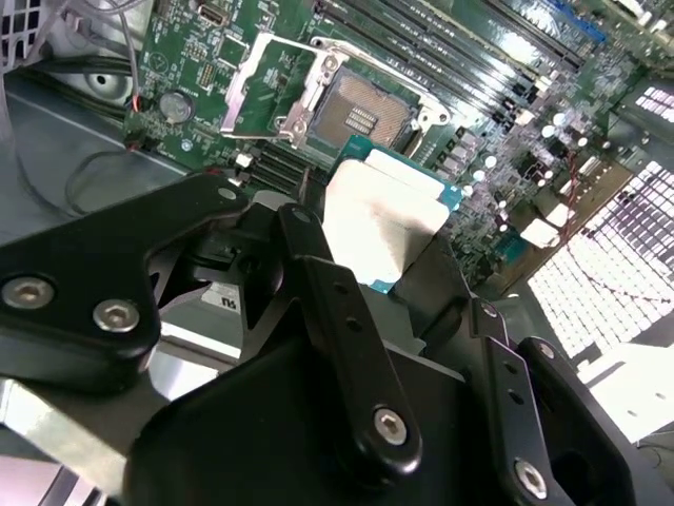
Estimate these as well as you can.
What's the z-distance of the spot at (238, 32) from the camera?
Looks like 25.3 cm.
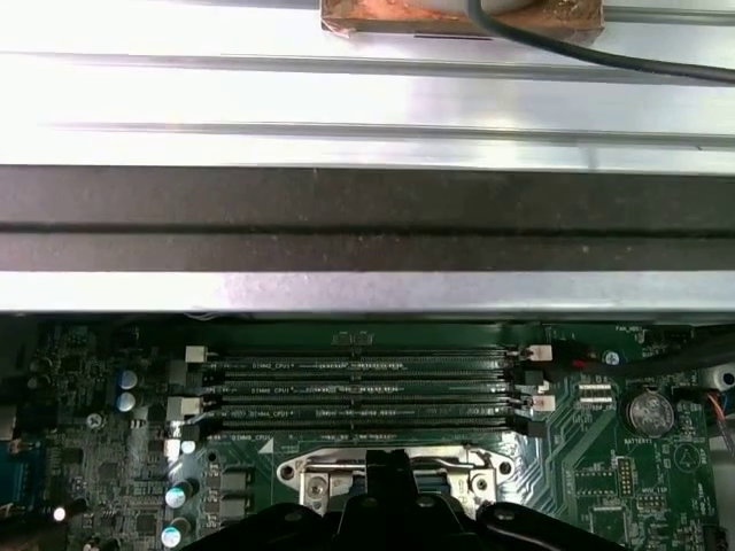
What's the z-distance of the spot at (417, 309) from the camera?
Looks like 5.8 cm.
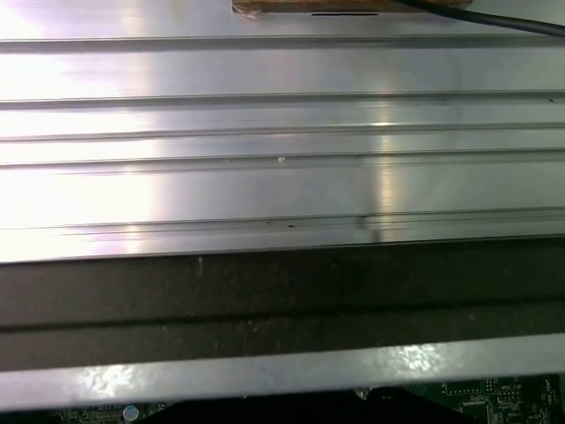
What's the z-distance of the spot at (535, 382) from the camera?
Looks like 19.5 cm.
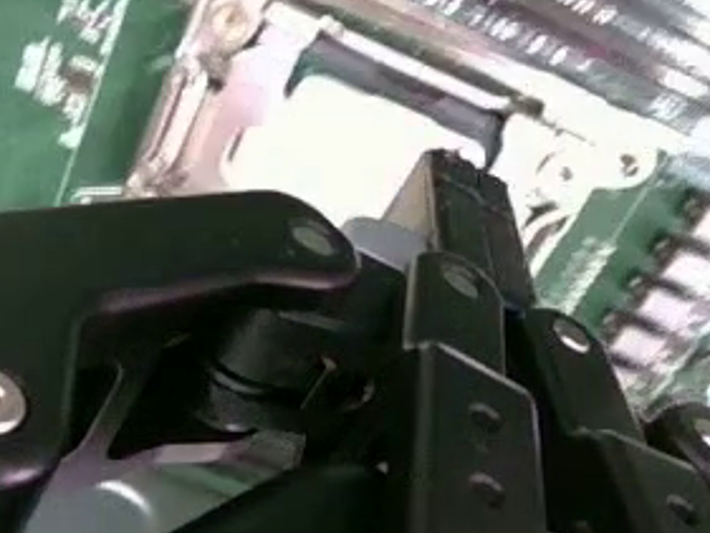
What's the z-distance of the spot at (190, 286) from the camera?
Looks like 9.8 cm.
